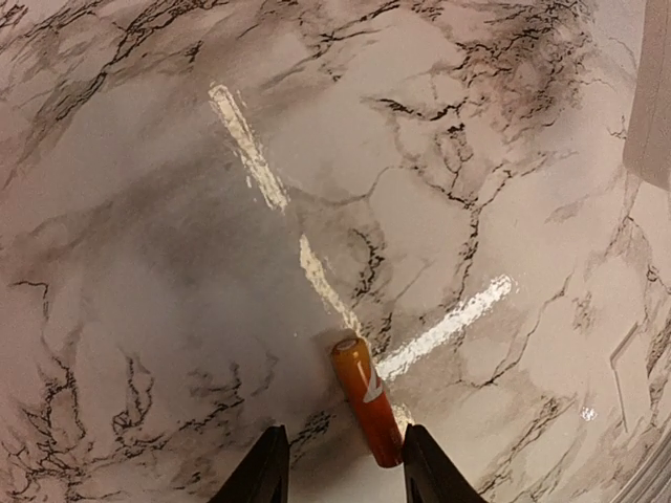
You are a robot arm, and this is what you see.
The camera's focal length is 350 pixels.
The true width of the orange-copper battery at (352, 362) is 1.0 cm.
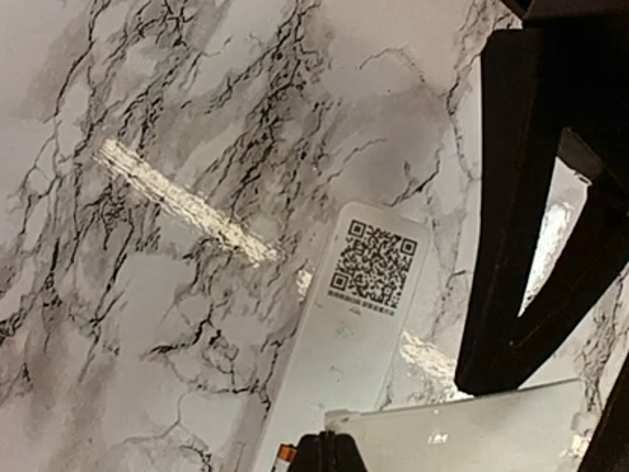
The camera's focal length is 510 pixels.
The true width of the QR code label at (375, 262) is 2.6 cm.
